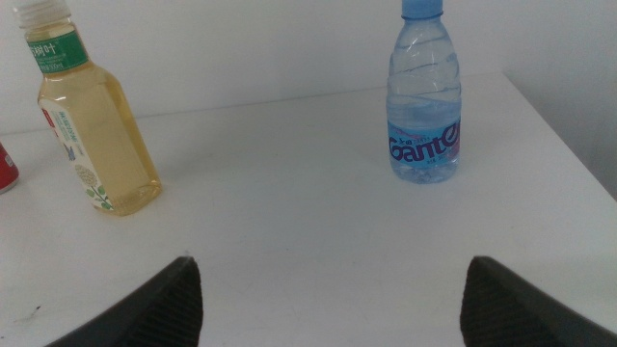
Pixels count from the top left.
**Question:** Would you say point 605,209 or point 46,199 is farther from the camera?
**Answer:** Point 46,199.

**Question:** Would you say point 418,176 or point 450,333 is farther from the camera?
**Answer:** Point 418,176.

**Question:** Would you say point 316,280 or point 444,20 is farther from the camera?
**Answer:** Point 444,20.

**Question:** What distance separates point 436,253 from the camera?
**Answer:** About 33.1 cm.

